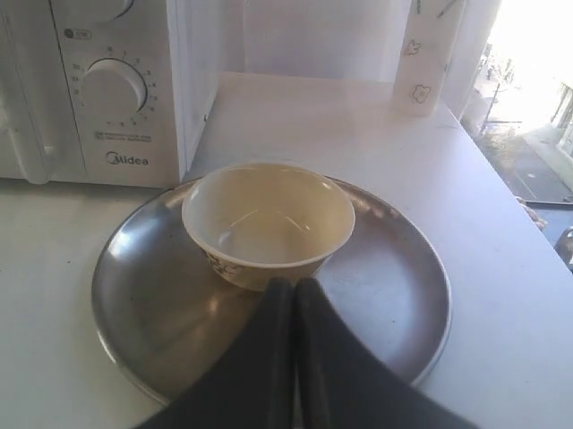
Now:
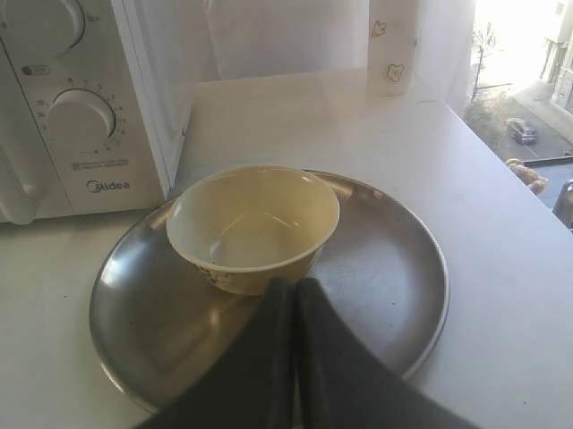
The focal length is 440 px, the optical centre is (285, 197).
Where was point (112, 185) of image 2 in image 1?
[131, 159]
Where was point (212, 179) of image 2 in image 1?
[232, 169]
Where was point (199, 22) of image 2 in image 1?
[234, 12]
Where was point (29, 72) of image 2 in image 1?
[71, 35]
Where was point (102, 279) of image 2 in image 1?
[109, 250]
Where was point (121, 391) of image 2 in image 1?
[114, 363]
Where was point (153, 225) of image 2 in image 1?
[168, 204]
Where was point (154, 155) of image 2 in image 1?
[178, 137]
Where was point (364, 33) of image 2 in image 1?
[395, 50]
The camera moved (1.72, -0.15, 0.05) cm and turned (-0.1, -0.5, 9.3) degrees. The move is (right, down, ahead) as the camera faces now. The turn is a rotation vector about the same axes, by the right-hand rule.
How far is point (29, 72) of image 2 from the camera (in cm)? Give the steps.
Match in image 1: (71, 35)
Lens distortion: small
Without the rotation = (71, 35) rotated by (0.1, 0.5, -9.3) degrees = (52, 71)
Shift in x = 52 - 29 = 23 px
Pixels from centre = 52 - 285 = -233 px
Depth = (focal length * move right - pixels from centre * move ahead) / shift = (440 * 1.72 - (-233) * 0.05) / 23 = (756.8 - (-11.65)) / 23 = 768.45 / 23 = 33.4 cm
